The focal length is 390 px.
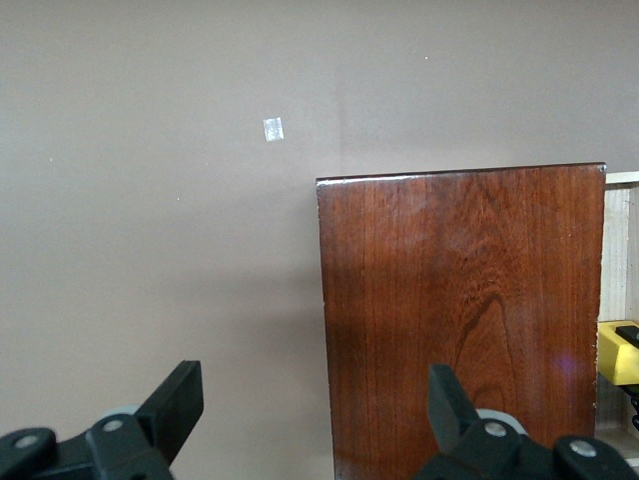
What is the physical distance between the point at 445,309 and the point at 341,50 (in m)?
0.375

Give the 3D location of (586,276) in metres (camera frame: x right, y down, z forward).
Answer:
(0.241, 0.029, 0.351)

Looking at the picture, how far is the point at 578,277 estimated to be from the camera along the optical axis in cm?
35.1

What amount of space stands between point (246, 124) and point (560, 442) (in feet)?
1.702

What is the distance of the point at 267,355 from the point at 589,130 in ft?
1.853

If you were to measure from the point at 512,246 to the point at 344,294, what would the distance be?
6.18 inches

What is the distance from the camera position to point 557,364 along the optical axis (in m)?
0.364

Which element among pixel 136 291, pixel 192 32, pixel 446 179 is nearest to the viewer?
pixel 446 179

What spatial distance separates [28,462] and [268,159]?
0.482 metres

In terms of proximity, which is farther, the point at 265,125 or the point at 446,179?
the point at 265,125

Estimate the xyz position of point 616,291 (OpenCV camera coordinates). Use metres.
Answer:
(0.345, 0.055, 0.450)

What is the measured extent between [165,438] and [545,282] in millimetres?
343

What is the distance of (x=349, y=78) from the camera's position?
1.736 ft

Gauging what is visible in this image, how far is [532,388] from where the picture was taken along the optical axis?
0.367m

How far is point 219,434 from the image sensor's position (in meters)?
0.601

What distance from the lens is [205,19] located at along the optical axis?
1.704 ft

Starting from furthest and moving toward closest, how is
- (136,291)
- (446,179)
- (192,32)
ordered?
(136,291)
(192,32)
(446,179)

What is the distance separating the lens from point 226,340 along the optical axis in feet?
1.905

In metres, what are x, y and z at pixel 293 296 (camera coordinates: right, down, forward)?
(-0.044, 0.077, 0.571)

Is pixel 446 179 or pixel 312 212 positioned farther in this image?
pixel 312 212

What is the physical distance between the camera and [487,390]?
0.367 meters

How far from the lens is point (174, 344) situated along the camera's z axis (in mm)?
582

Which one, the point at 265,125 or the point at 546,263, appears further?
the point at 265,125
